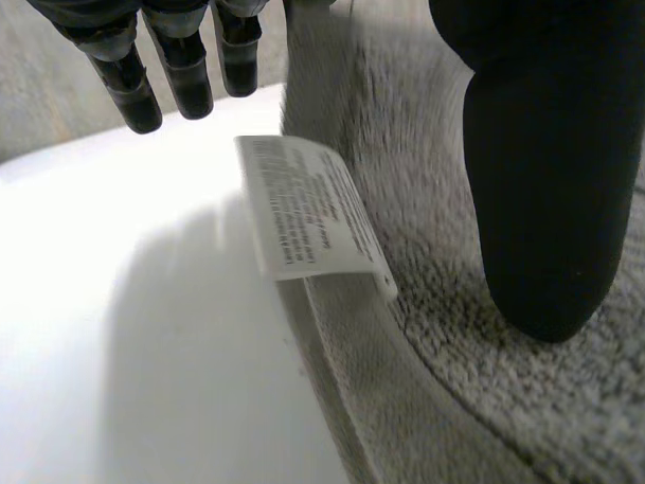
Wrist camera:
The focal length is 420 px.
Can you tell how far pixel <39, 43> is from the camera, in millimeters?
458 millimeters
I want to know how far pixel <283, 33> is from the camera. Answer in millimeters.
523 millimeters
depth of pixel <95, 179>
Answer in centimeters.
40 centimeters
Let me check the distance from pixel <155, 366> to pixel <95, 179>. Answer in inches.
9 inches
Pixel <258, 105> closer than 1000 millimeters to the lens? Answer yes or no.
yes
